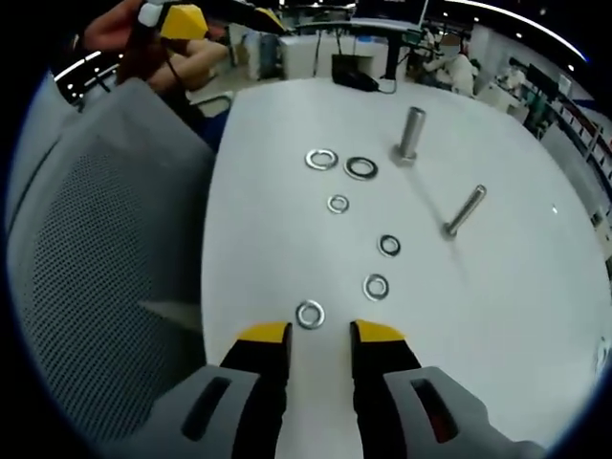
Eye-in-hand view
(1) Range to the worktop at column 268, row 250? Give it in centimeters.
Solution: That's 15.7 cm.
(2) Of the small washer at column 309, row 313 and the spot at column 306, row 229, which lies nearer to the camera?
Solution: Looks like the small washer at column 309, row 313.
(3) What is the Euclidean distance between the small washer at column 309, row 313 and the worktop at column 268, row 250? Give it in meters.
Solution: I get 0.059 m.
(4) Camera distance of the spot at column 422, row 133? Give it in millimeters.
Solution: Somewhere near 251 mm.
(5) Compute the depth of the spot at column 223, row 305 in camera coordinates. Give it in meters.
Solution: It's about 0.133 m away.
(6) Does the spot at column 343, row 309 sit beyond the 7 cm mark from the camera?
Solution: Yes.
